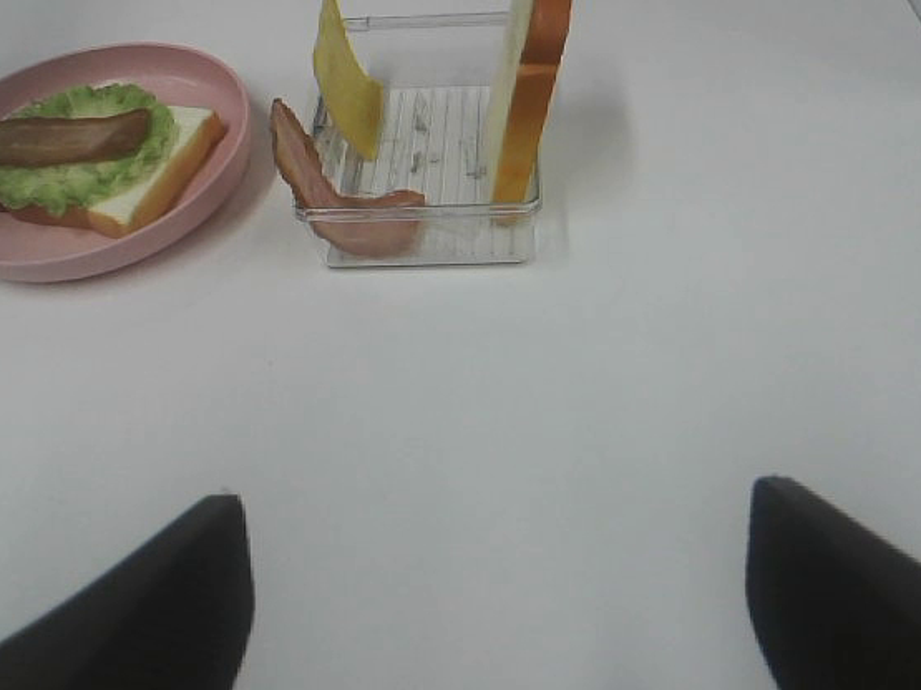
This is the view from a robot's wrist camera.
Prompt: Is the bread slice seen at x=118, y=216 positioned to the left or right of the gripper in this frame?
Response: left

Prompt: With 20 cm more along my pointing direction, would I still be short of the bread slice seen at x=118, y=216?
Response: yes

